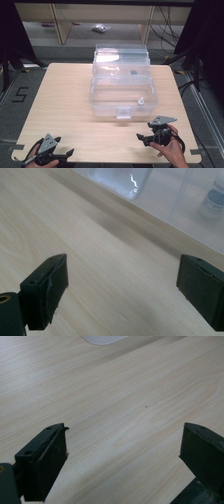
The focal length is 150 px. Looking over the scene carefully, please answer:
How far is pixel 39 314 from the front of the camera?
0.07 meters

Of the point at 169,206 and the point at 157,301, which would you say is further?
the point at 169,206

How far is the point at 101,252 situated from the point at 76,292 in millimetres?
53

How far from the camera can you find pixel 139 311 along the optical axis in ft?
0.49

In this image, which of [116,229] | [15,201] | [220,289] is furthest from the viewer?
[15,201]

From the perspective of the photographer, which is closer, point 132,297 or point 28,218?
point 132,297

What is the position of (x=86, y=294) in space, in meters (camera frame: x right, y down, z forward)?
(-0.027, 0.045, 0.161)

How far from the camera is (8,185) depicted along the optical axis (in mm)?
262

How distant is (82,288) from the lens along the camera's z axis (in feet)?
0.54

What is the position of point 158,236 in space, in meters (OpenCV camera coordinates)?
(0.057, -0.019, 0.187)

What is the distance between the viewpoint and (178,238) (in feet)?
0.60

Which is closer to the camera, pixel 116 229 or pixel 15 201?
pixel 116 229

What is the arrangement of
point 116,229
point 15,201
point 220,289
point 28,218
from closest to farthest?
point 220,289
point 116,229
point 28,218
point 15,201

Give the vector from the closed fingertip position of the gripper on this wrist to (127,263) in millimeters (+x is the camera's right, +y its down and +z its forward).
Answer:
(11, 7, 61)

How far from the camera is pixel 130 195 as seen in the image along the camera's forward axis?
0.484 feet

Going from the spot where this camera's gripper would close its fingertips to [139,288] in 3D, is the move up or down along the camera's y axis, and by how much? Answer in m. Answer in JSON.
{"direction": "down", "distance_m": 0.031}

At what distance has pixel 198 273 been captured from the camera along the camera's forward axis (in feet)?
0.27

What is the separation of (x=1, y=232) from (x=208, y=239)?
272mm

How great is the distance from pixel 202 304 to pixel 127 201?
17.4 cm

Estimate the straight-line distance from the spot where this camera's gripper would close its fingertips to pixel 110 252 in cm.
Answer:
7.0

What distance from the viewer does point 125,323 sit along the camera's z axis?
0.14 m

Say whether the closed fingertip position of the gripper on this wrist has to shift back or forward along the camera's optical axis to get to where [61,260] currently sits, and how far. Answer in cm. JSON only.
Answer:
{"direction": "back", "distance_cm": 2.5}

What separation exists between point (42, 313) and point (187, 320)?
0.13 metres

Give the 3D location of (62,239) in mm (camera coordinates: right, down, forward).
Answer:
(-64, -16, 197)

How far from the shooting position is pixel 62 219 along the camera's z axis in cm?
21.3

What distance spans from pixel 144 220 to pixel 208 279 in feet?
0.45
